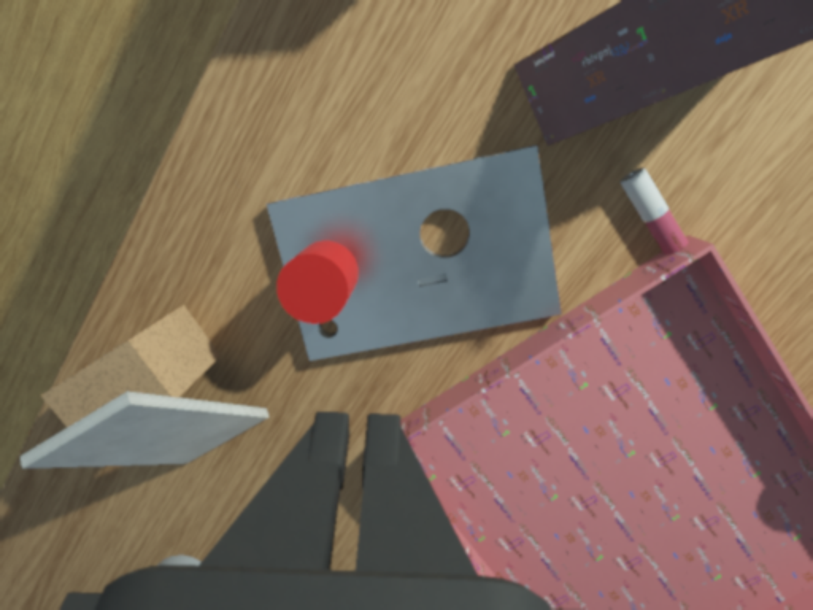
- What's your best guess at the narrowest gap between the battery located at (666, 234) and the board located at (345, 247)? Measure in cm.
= 5.5
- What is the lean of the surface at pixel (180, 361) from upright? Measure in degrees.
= 0
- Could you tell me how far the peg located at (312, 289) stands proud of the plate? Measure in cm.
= 5.3
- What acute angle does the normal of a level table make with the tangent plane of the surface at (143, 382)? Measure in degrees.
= 90
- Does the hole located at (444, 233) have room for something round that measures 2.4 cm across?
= yep
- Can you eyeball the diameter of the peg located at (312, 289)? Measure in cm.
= 4.9
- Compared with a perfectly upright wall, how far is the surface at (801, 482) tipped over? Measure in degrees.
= 90
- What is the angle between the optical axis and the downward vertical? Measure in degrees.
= 16
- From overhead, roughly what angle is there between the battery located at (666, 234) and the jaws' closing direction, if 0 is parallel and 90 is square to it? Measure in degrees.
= 52
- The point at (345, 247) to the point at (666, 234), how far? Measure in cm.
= 23.3
